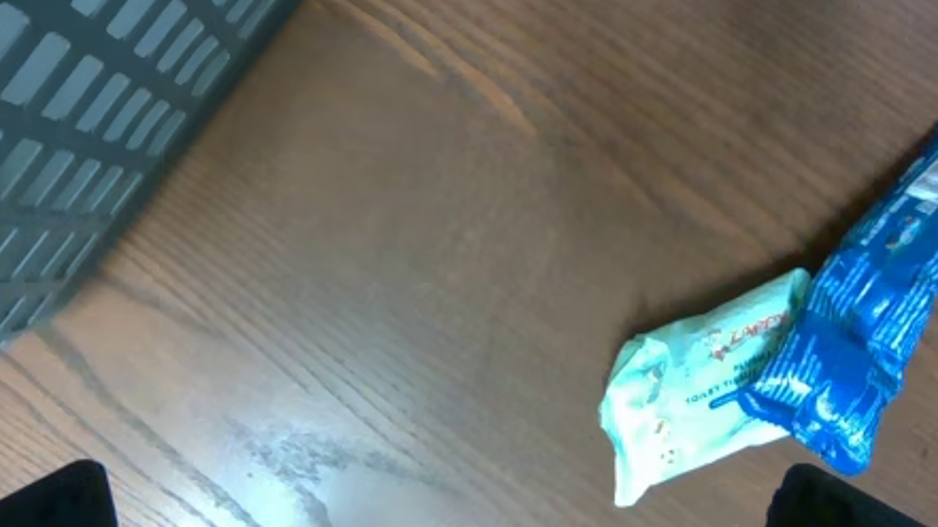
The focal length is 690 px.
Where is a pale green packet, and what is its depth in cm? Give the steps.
Location: (683, 364)
Edge pixels: (683, 319), (737, 448)
Size in the image = √((737 - 683)² + (448 - 319)²) = 140 px
Physical size ≈ 6.5 cm
Distance from the camera = focal length × physical size / size in the image = 690 × 6.5 / 140 = 32.0 cm
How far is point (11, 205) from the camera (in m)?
0.252
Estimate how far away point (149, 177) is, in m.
0.354
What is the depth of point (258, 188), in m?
0.380
